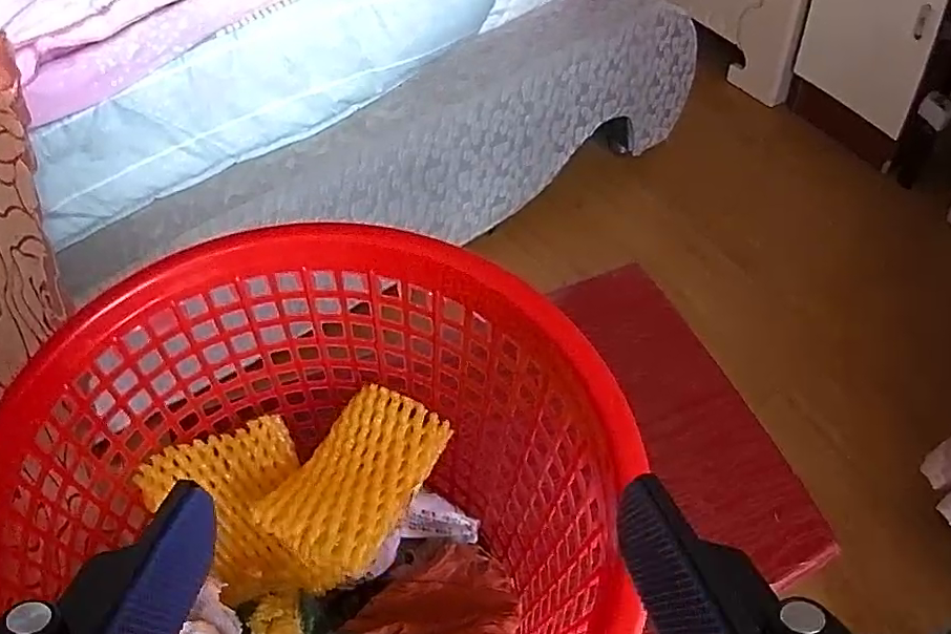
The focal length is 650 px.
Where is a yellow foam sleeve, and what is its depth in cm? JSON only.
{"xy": [344, 504], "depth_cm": 23.4}
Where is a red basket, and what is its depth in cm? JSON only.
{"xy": [279, 319], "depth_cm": 24.4}
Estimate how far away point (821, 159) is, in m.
1.100
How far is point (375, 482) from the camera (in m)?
0.240
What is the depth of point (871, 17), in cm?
90.6
